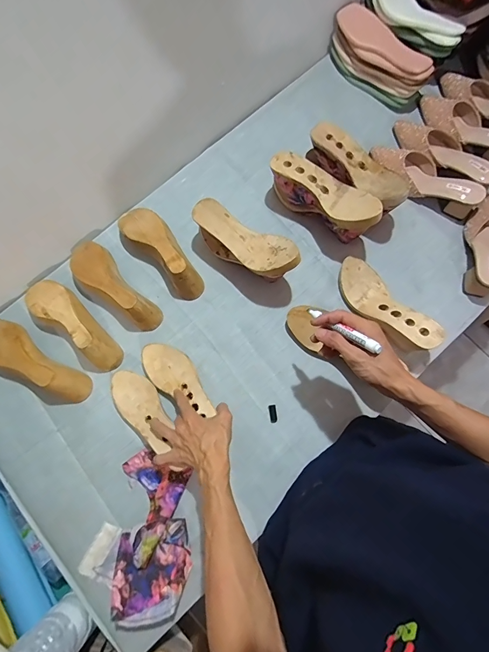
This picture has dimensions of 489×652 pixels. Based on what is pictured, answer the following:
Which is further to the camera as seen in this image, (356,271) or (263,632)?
(356,271)

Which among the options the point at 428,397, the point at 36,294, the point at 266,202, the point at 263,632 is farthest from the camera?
the point at 266,202

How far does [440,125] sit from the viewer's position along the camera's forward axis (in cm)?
83.4

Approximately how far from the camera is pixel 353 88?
87.9cm

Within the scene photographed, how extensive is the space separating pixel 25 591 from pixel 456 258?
1.148m

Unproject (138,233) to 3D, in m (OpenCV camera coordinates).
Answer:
(-0.222, -0.194, 0.733)

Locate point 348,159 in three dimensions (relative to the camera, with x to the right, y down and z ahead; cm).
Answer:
(21.6, -34.4, 72.3)

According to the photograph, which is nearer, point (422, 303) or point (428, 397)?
point (428, 397)

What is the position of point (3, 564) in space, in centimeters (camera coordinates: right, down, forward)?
(-49.8, 49.3, 72.2)

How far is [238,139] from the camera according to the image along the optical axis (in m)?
0.856

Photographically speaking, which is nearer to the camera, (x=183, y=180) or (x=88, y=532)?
(x=88, y=532)

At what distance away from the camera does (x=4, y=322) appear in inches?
28.36

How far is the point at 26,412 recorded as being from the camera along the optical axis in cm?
70.5

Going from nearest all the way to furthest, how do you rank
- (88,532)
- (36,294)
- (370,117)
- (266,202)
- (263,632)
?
(263,632) → (88,532) → (36,294) → (266,202) → (370,117)

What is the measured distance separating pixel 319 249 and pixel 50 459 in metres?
0.698

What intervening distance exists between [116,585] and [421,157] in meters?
1.026

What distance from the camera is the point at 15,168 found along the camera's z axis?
0.630 metres

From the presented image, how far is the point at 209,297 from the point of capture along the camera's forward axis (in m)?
0.755

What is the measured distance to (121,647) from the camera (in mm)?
605

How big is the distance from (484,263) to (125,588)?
0.878 meters

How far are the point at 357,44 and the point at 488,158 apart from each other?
1.343ft

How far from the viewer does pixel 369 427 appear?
0.596 meters

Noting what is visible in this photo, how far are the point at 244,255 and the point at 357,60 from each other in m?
0.602
